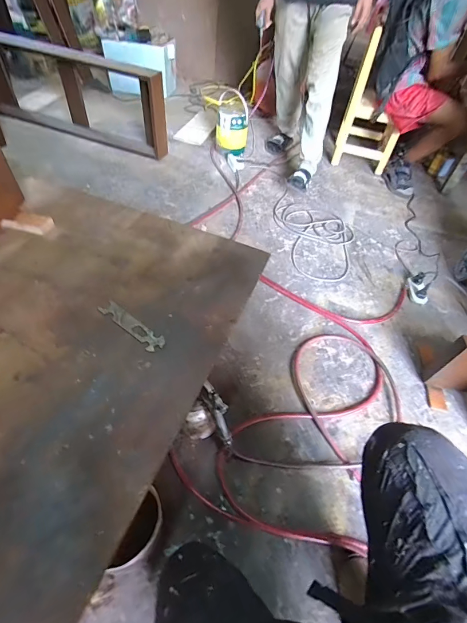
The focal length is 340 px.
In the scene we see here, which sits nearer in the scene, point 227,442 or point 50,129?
point 227,442

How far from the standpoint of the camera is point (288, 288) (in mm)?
1267

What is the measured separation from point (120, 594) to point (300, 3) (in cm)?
206.3

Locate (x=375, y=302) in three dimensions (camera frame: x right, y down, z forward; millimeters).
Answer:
(531, -35, 1258)

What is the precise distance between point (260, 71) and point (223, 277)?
6.345 ft

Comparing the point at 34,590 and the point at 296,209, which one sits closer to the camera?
the point at 34,590

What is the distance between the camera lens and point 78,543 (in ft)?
1.225

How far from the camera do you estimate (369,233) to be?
1.564m

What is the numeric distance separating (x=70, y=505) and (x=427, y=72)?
6.733ft

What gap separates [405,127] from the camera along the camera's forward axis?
1.658 meters

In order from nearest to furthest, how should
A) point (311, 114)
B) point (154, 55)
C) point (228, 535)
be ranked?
point (228, 535) < point (311, 114) < point (154, 55)

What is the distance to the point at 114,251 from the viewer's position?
68.8 cm

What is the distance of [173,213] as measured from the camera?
1.499 m

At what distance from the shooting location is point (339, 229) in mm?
1538

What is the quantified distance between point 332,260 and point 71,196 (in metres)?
0.996

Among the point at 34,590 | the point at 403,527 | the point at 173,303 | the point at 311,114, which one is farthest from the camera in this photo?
the point at 311,114

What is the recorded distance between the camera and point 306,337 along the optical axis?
112.9cm

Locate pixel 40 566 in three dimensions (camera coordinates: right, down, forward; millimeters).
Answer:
(-206, 271, 359)

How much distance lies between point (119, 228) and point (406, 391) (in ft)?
3.047

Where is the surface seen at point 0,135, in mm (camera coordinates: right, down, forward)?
(-1257, -951, 1821)

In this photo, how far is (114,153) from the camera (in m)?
1.803

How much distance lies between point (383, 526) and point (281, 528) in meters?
0.377
